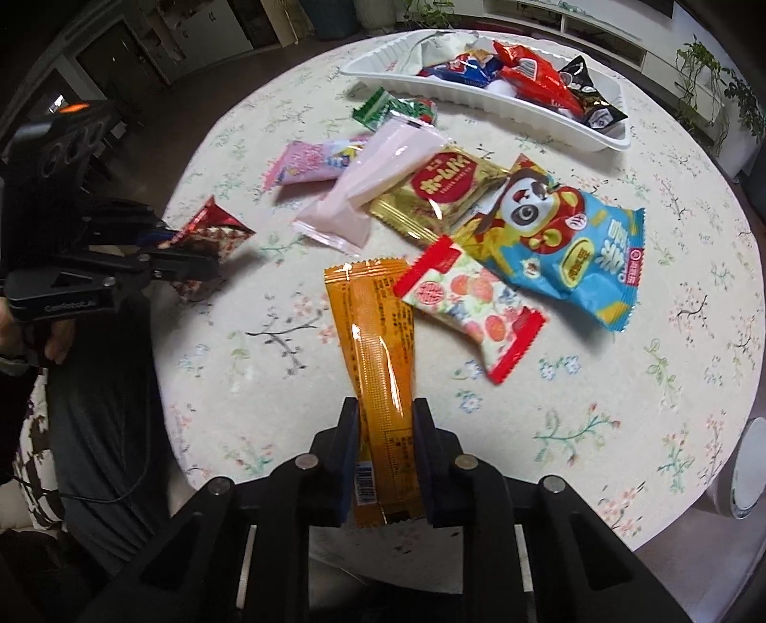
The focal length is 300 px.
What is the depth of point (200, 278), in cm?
14.9
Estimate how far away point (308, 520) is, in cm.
6.3
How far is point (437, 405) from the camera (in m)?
0.129
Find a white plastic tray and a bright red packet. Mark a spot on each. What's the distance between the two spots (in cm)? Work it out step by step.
White plastic tray: pixel (586, 139), depth ~ 14.2 cm
Bright red packet: pixel (445, 284), depth ~ 13.3 cm
Gap across the image ~ 16.9 cm
Depth gap = 14.2 - 13.3 = 0.9 cm
Straight-line distance = sqrt(gap across the image**2 + depth gap**2) = sqrt(16.9**2 + 0.9**2) = 16.9 cm
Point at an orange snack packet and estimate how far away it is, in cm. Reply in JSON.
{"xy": [373, 323], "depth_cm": 13.2}
